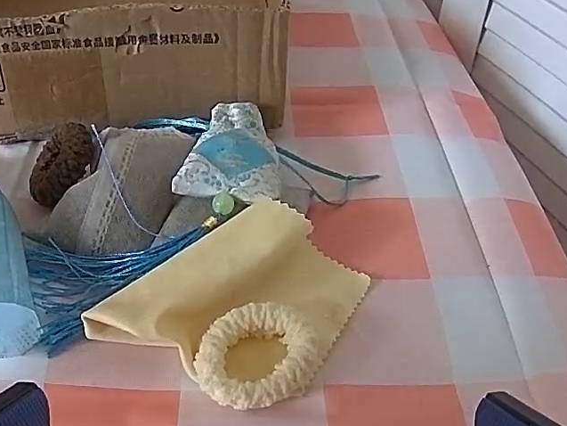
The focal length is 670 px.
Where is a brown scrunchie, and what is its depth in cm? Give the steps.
Location: (71, 149)
Opposite edges: (41, 204), (84, 124)
Apparent size = sqrt((84 - 41)^2 + (204 - 124)^2) = 91 px
Physical size ≈ 4.5 cm
Depth = focal length * physical size / apparent size = 670 * 4.5 / 91 = 33.1 cm
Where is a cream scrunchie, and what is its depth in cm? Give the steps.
Location: (279, 322)
Opposite edges: (196, 376), (315, 334)
Apparent size = sqrt((315 - 196)^2 + (376 - 334)^2) = 126 px
Physical size ≈ 4.8 cm
Depth = focal length * physical size / apparent size = 670 * 4.8 / 126 = 25.5 cm
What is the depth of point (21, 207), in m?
0.326
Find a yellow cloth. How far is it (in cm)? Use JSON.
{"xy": [264, 258], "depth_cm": 27.4}
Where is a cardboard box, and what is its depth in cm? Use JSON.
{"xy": [116, 12], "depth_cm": 31.5}
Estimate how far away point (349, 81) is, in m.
0.426
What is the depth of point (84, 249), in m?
0.294
